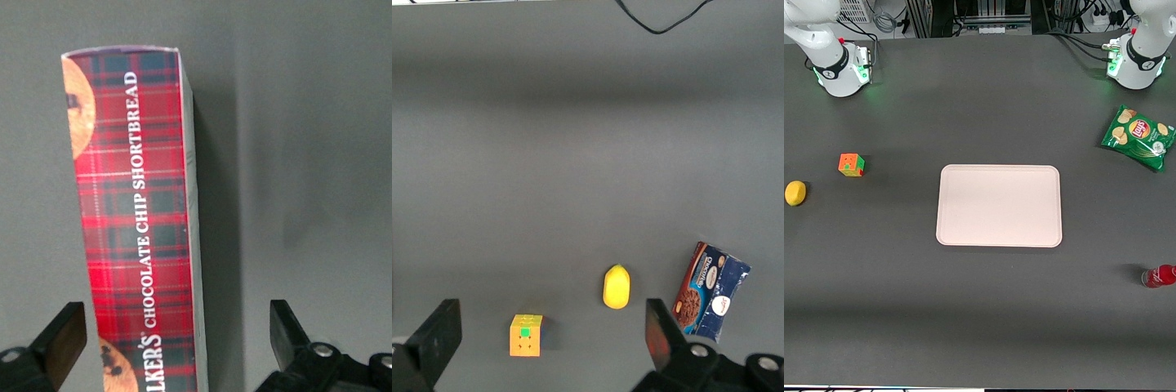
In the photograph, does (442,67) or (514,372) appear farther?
(514,372)

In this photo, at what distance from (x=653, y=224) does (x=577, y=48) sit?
0.350 m

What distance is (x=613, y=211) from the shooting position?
0.605m

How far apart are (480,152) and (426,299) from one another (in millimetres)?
305

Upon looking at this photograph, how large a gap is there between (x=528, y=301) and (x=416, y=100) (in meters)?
0.429

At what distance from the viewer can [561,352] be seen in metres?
0.624

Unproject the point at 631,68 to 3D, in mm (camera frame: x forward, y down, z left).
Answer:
(591, -231, -77)

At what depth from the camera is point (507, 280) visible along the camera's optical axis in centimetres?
61.2

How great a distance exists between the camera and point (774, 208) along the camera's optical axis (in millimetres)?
612

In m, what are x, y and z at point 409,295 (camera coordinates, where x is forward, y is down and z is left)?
(0.614, 0.192, 0.345)

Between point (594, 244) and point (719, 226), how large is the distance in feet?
0.759

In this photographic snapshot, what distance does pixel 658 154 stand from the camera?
0.599m

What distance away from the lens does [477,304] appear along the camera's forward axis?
615mm

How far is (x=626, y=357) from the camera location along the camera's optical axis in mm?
627

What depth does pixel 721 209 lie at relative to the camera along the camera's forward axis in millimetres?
609

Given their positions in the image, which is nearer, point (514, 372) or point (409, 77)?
point (409, 77)

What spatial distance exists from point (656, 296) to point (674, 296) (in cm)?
3.7

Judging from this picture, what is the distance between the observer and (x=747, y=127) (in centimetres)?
60.2

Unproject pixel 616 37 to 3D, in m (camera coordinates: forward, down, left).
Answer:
(0.586, -0.286, -0.050)

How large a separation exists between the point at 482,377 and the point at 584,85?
592 millimetres
